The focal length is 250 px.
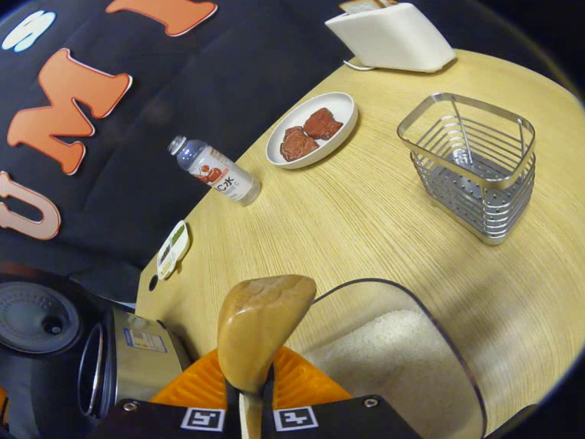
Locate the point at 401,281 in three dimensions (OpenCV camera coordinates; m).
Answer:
(0.107, 0.064, 0.214)

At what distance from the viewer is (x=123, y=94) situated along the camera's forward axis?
1.444 ft

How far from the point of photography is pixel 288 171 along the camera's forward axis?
448 millimetres

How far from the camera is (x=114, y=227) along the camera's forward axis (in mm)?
662

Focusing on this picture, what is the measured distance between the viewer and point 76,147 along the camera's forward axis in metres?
0.459

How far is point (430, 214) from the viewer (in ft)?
0.752

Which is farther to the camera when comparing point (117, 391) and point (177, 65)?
point (177, 65)

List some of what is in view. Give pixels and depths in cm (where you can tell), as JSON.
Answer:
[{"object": "clear rice container", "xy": [399, 359]}, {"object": "chopstick holder", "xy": [472, 163]}, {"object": "wooden spoon", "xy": [256, 328], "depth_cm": 8.0}, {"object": "worktop", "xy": [369, 221], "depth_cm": 27.9}]

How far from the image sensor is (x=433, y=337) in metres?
0.156

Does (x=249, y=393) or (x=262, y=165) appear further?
(x=262, y=165)

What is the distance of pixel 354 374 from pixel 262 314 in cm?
16.9

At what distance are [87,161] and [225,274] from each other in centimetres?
55.4

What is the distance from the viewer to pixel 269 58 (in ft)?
1.704

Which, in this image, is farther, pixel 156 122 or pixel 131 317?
pixel 156 122

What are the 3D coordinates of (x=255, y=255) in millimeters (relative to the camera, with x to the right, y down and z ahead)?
(-57, 64, 379)

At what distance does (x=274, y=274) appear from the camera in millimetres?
327

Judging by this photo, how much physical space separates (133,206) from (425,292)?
0.772m

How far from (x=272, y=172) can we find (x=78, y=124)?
55.3 cm
